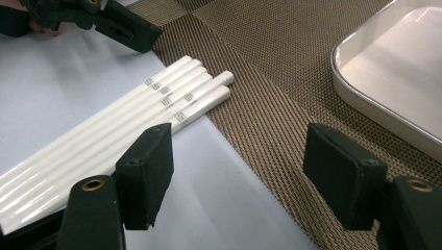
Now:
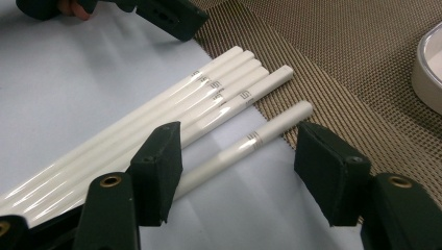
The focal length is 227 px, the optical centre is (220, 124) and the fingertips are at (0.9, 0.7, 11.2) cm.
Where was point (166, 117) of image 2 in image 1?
[120, 119]
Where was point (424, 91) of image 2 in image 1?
[340, 89]
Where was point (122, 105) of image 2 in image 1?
[84, 111]
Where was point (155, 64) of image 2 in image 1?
[117, 74]
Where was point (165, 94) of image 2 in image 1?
[121, 100]
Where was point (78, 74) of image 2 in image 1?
[47, 85]
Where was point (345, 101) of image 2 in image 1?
[278, 100]
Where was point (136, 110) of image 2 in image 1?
[94, 115]
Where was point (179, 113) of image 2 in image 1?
[132, 115]
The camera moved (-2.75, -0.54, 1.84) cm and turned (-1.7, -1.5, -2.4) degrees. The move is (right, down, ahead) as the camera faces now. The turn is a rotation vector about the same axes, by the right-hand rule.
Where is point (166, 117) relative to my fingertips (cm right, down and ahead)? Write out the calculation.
Match in image 1: (120, 119)
Lens distortion: small
With the camera's turn undone = (120, 119) rotated by (1.7, 1.5, 2.4) degrees = (127, 108)
Disparity in x = 127 - 166 = -39 px
Pixels from centre = 127 - 220 = -93 px
Depth = (focal length · move right - pixels from centre · move ahead) / disparity = (227 · (-2.75) - (-93) · 1.84) / (-39) = (-624.25 - (-171.12)) / (-39) = -453.13 / (-39) = 11.6 cm
Right of the camera = (x - centre x) · depth / focal length = (166 - 220) · 11.6 / 227 = -2.8 cm
Down from the camera = (y - centre y) · depth / focal length = (117 - 124) · 11.6 / 227 = -0.4 cm
From the fingertips = (right, down, depth) - fingertips = (-2.8, -0.4, 11.6) - (0.9, 0.7, 11.2) = (-3.7, -1.1, 0.4) cm
Would closing now pinch that exact spot? maybe
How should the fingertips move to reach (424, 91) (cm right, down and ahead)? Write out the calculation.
Match in image 1: (340, 89)
Lens distortion: small
With the camera's turn undone = (340, 89) rotated by (1.7, 1.5, 2.4) degrees = (350, 87)
Disparity in x = 350 - 424 = -74 px
Pixels from centre = 350 - 220 = 130 px
Depth = (focal length · move right - pixels from centre · move ahead) / disparity = (227 · (-2.75) - 130 · 1.84) / (-74) = (-624.25 - 239.2) / (-74) = -863.45 / (-74) = 11.7 cm
Right of the camera = (x - centre x) · depth / focal length = (424 - 220) · 11.7 / 227 = 10.5 cm
Down from the camera = (y - centre y) · depth / focal length = (91 - 124) · 11.7 / 227 = -1.7 cm
From the fingertips = (right, down, depth) - fingertips = (10.5, -1.7, 11.7) - (0.9, 0.7, 11.2) = (9.6, -2.4, 0.5) cm
Would closing now pinch that exact spot? no
